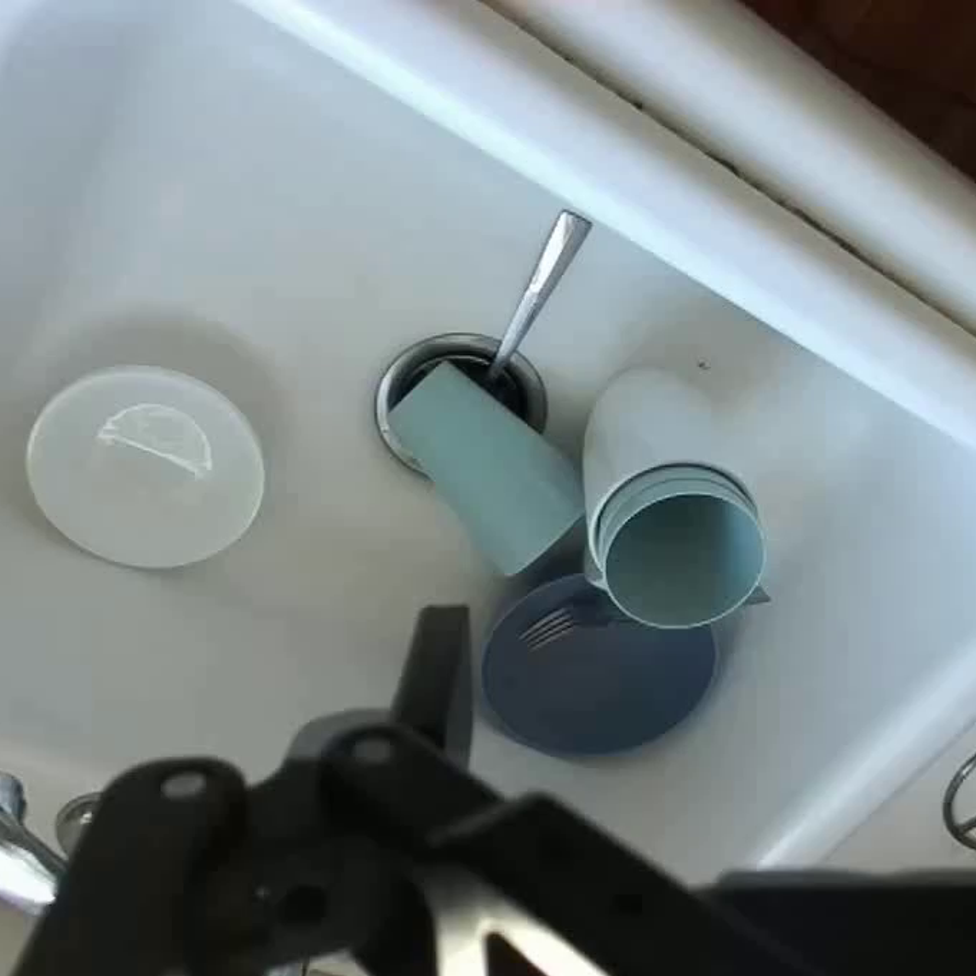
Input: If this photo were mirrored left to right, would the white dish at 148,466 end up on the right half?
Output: yes
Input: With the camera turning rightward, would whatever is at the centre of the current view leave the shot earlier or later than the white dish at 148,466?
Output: later
